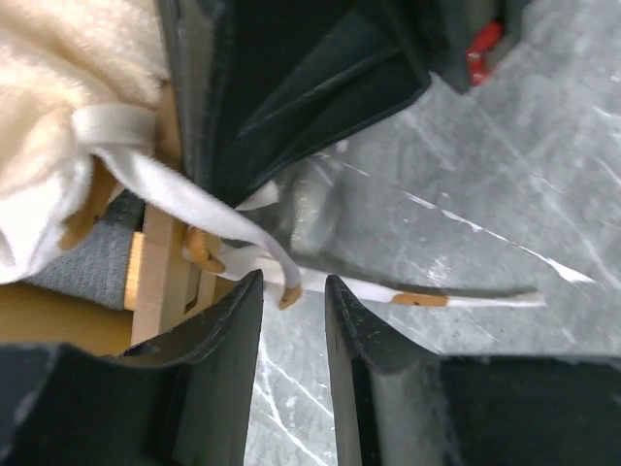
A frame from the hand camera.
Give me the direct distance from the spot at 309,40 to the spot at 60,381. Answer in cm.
8.3 centimeters.
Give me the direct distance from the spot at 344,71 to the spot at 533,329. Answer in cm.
18.9 centimeters.
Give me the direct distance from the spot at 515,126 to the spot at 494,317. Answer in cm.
10.3 centimeters.
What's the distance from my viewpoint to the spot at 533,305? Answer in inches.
8.1 inches.
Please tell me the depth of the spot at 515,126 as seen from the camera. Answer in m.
0.193 meters.
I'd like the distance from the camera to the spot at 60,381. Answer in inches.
1.3 inches.
